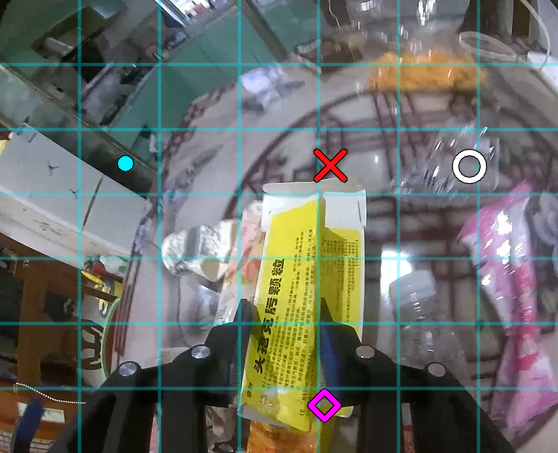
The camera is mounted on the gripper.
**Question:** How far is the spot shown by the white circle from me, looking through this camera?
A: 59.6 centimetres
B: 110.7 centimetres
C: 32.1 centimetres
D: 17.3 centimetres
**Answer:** D

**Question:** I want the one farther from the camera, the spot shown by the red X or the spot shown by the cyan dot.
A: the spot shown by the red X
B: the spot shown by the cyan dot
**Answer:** B

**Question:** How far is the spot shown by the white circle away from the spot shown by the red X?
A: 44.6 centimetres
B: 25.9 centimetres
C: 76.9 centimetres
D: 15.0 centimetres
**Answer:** D

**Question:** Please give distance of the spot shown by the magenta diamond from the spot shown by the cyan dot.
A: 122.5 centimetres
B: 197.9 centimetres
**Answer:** B

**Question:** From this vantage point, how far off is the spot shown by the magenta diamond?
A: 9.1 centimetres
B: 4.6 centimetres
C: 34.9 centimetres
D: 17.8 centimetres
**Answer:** A

